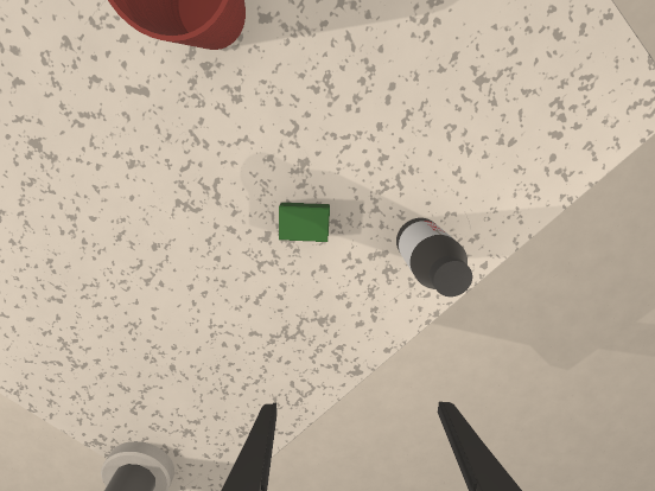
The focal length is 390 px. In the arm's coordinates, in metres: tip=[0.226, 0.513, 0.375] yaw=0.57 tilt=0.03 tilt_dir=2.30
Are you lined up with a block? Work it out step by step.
Block: pixel (304, 222)
Going straight down, the gripper lands at: (329, 203)
Gap right in the image ≈ -0.025 m
Gap up in the image ≈ -0.013 m
Image right, in the arm's axes = (cos(yaw), sin(yaw)) = (cos(0.57), sin(0.57)) = (0.842, 0.540)
Image up, in the arm's axes = (-sin(yaw), cos(yaw)) = (-0.540, 0.842)
Move = gap right × image right + gap up × image up = -0.025 × (0.842, 0.540) + (-0.013) × (-0.540, 0.842) = (-0.014, -0.024) m
Goal = tip + move = (0.226, 0.513) + (-0.014, -0.024) = (0.212, 0.489) m
Distance to move = √((-0.014)² + (-0.024)²) = 0.028 m
Lined up (within 0.02 m)? 0.028 ≥ 0.02, so no
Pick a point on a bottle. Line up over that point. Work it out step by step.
Bottle: pixel (434, 257)
Going straight down, the gripper lands at: (329, 203)
Gap right in the image ≈ 0.082 m
Gap up in the image ≈ -0.028 m
Image right, in the arm's axes = (cos(yaw), sin(yaw)) = (cos(0.57), sin(0.57)) = (0.842, 0.540)
Image up, in the arm's axes = (-sin(yaw), cos(yaw)) = (-0.540, 0.842)
Move = gap right × image right + gap up × image up = 0.082 × (0.842, 0.540) + (-0.028) × (-0.540, 0.842) = (0.084, 0.021) m
Goal = tip + move = (0.226, 0.513) + (0.084, 0.021) = (0.310, 0.534) m
Distance to move = √(0.084² + 0.021²) = 0.087 m
Lined up before the move (within 0.02 m)? 0.087 ≥ 0.02, so no
